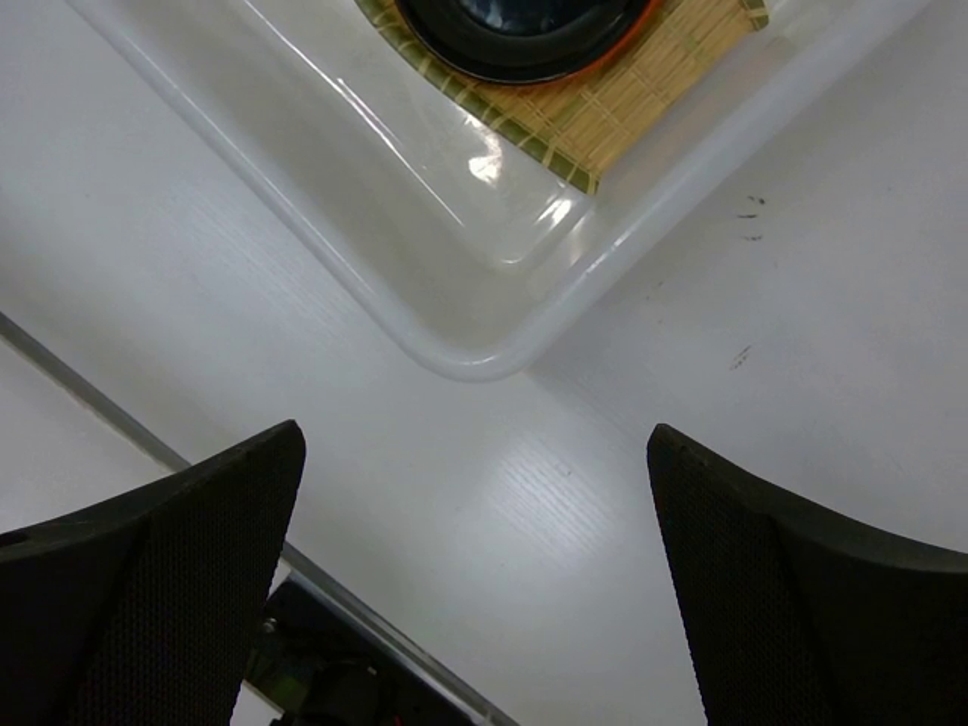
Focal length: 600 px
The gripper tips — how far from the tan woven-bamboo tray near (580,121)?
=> approx. 9.4 inches
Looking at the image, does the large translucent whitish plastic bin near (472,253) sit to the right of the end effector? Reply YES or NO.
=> NO
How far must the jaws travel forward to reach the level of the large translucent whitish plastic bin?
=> approx. 8.6 inches
